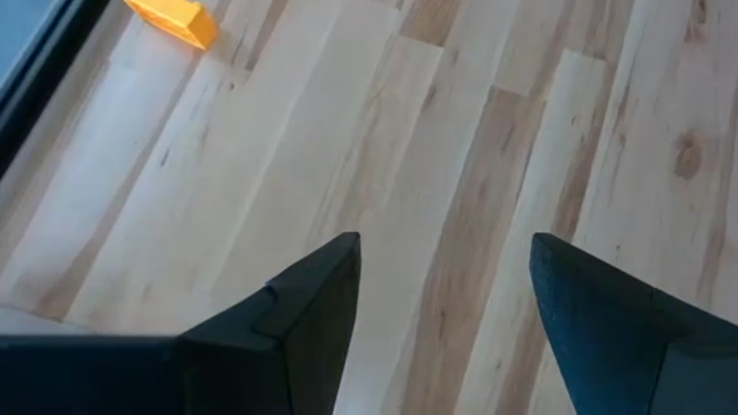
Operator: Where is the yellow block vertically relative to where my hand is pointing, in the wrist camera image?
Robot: 6.6 cm up relative to the gripper axis.
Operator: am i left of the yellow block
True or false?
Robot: false
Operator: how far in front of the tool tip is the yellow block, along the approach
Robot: It's 24.0 cm.
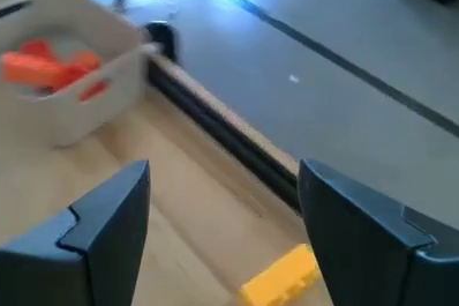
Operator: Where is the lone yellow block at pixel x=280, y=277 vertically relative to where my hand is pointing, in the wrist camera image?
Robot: 15.8 cm down relative to the gripper axis.
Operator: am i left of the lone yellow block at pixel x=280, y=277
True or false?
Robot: true
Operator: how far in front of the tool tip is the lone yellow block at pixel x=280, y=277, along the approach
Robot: It's 12.0 cm.
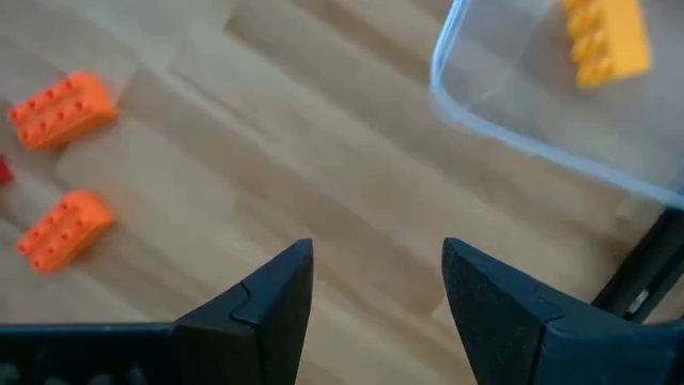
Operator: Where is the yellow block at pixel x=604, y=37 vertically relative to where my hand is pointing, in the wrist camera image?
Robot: 7.0 cm up relative to the gripper axis.
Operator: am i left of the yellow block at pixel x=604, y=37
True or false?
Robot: true
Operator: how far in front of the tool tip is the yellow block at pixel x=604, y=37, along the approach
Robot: It's 12.1 cm.
